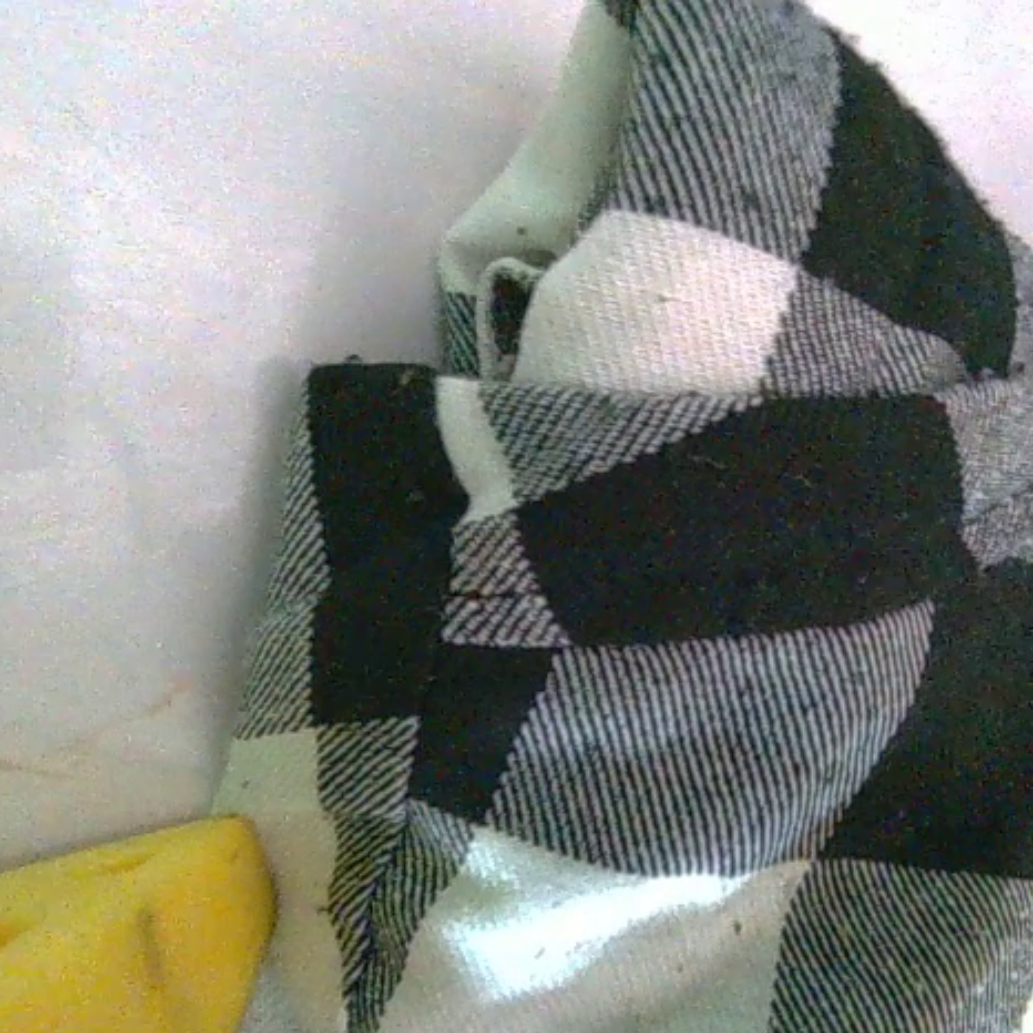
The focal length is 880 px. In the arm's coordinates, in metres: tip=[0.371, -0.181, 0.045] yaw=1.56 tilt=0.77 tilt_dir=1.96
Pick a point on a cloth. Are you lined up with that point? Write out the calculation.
Cloth: pixel (717, 621)
Going straight down, the gripper lands at: (652, 855)
Offset right in the picture: about -0.003 m
Offset up in the picture: about 0.029 m
Picture right, in the arm's axes = (cos(yaw), sin(yaw)) = (cos(1.56), sin(1.56)) = (0.011, 1.000)
Picture up, in the arm's axes = (-sin(yaw), cos(yaw)) = (-1.000, 0.011)
Move = offset right * picture right + offset up * picture up = -0.003 * (0.011, 1.000) + 0.029 * (-1.000, 0.011) = (-0.029, -0.003) m
Target = tip + move = (0.371, -0.181) + (-0.029, -0.003) = (0.342, -0.184) m
Distance to move = sqrt((-0.029)^2 + (-0.003)^2) = 0.029 m
Lined up (within 0.02 m)? 0.029 >= 0.02, so no
